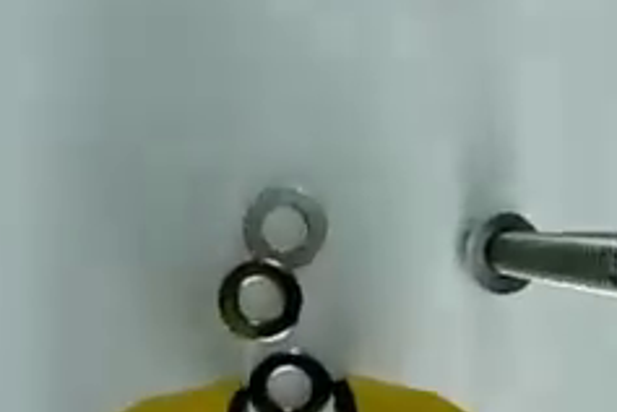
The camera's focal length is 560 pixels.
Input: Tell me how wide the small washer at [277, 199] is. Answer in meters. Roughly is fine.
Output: Approximately 0.02 meters
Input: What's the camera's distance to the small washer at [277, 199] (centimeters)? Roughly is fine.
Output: Approximately 13 centimeters
